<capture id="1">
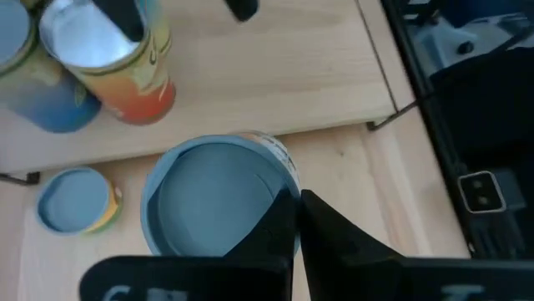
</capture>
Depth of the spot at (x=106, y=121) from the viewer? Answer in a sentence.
From the lens, the spot at (x=106, y=121) is about 10.4 inches away.

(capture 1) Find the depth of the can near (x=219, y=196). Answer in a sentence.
The distance between the lens and the can near (x=219, y=196) is 4.8 inches.

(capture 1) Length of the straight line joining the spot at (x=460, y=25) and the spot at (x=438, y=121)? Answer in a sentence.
The estimated distance from the spot at (x=438, y=121) to the spot at (x=460, y=25) is 31.1 inches.

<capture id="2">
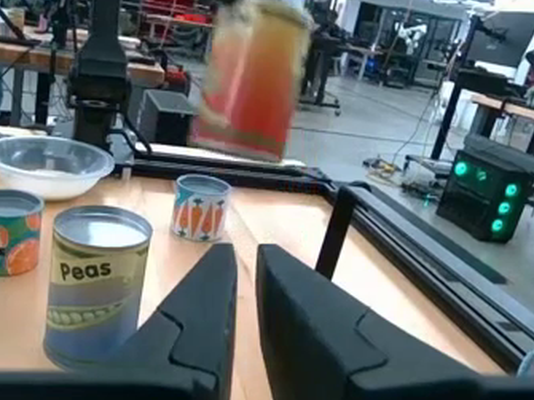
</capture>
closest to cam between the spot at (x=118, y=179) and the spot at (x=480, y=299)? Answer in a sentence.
Comparing how far the spot at (x=118, y=179) and the spot at (x=480, y=299) are from the camera, the nearer is the spot at (x=480, y=299).

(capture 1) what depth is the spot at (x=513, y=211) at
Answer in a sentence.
Relative to the camera, the spot at (x=513, y=211) sits at a depth of 10.8 inches.

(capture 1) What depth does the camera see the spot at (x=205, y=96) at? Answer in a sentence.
Judging by eye, the spot at (x=205, y=96) is 11.2 inches from the camera.

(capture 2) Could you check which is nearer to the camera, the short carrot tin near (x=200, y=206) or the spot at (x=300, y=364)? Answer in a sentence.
Between the spot at (x=300, y=364) and the short carrot tin near (x=200, y=206), the nearer to the camera turns out to be the spot at (x=300, y=364).

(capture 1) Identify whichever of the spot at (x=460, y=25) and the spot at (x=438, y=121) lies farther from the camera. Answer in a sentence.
Of the spot at (x=460, y=25) and the spot at (x=438, y=121), the one with the larger depth is the spot at (x=460, y=25).

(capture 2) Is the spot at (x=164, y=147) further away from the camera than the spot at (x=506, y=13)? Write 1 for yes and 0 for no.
0

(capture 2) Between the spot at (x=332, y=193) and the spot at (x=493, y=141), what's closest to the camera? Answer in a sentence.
Of the spot at (x=332, y=193) and the spot at (x=493, y=141), the shallower in depth is the spot at (x=332, y=193).

